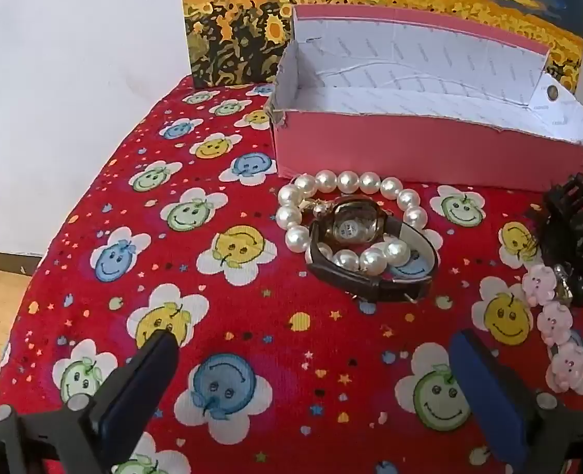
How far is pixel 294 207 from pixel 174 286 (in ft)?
0.241

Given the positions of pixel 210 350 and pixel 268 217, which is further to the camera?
pixel 268 217

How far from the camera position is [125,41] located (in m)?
0.343

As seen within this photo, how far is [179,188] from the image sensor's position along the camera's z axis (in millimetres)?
202

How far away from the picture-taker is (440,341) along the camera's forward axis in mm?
120

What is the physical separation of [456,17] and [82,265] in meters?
0.366

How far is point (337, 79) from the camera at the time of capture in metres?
0.295

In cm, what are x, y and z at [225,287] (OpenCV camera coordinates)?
(-3.2, 2.4, 14.8)

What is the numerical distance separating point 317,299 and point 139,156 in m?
0.198

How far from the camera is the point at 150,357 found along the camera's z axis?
0.088 meters

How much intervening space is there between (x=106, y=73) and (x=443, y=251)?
0.499m

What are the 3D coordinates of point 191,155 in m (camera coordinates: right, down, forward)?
(-0.077, -0.062, 0.230)

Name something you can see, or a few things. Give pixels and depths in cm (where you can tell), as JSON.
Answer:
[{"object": "pink bead bracelet", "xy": [557, 325]}, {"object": "pink box", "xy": [420, 154], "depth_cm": 16.9}, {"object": "pearl bracelet", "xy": [316, 185]}, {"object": "brown-strap watch", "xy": [358, 232], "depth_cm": 15.6}]

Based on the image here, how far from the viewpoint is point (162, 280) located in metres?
0.153

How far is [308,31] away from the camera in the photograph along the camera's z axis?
25.6 cm

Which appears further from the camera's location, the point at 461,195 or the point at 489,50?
the point at 489,50

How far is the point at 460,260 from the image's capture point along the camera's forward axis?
5.80 inches

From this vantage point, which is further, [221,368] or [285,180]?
[285,180]
